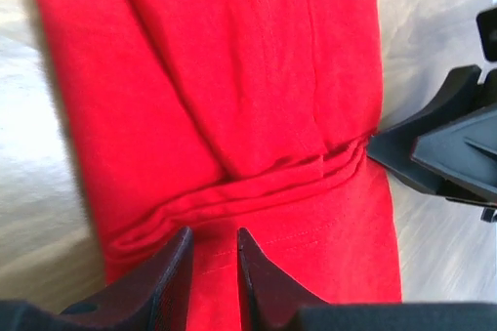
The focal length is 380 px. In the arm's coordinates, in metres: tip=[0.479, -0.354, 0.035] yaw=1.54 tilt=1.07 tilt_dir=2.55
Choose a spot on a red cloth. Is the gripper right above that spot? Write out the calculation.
Red cloth: pixel (220, 69)
Where the gripper would land: (193, 232)
Offset right in the image ≈ 0.011 m
Offset up in the image ≈ 0.067 m
Image right, in the arm's axes = (cos(yaw), sin(yaw)) = (cos(1.54), sin(1.54)) = (0.031, 1.000)
Image up, in the arm's axes = (-sin(yaw), cos(yaw)) = (-1.000, 0.031)
Move = offset right × image right + offset up × image up = 0.011 × (0.031, 1.000) + 0.067 × (-1.000, 0.031) = (-0.067, 0.013) m
New position = tip + move = (0.479, -0.354) + (-0.067, 0.013) = (0.412, -0.341) m
Distance to move = √((-0.067)² + 0.013²) = 0.068 m
Lined up (within 0.02 m)? 0.068 ≥ 0.02, so no
